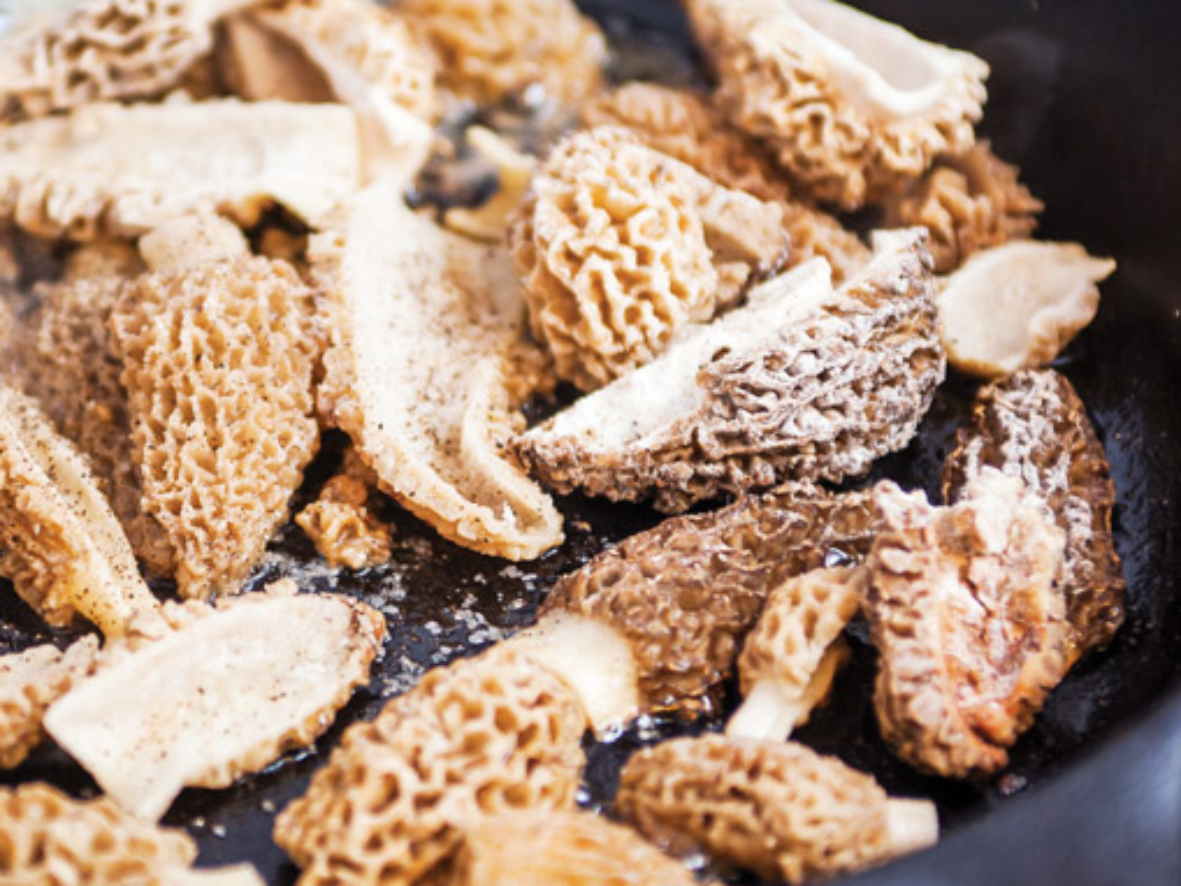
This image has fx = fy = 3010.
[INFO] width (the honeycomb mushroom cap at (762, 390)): 3 centimetres
